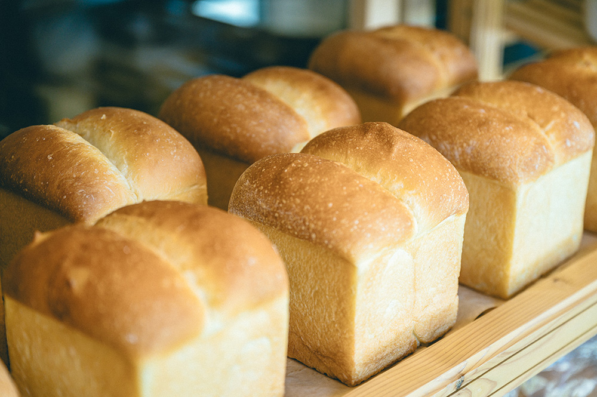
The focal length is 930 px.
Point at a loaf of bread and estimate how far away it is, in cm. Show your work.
Location: (362, 245)
Edges: (340, 128), (381, 368)
Span in the image = sqrt((381 - 340)**2 + (368 - 128)**2) = 243 px
Actual span ~ 18.0 cm
Depth = focal length * actual span / span in the image = 930 * 18.0 / 243 = 68.9 cm
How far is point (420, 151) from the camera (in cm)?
72.7
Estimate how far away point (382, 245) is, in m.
0.66
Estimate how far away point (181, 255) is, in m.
0.59
